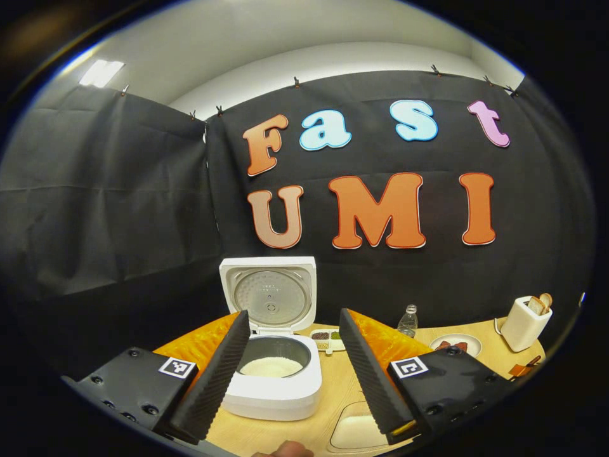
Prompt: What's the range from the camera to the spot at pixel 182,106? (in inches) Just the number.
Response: 49.3

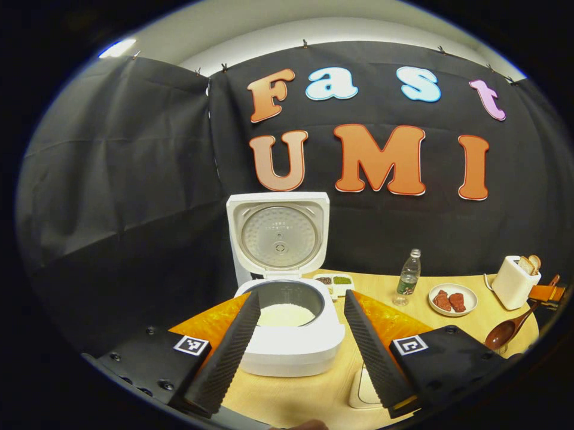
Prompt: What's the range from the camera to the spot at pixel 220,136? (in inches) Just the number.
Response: 41.5

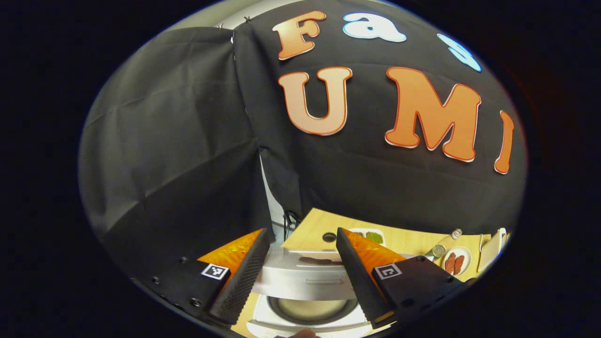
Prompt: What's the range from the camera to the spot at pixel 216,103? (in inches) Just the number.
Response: 22.6

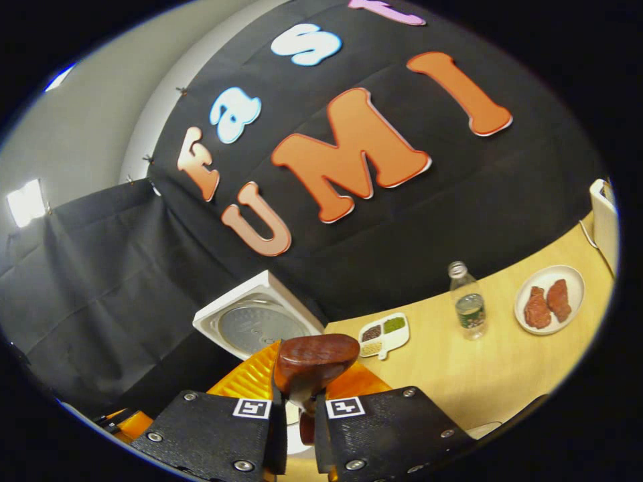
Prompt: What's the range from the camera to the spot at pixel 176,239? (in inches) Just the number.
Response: 32.9

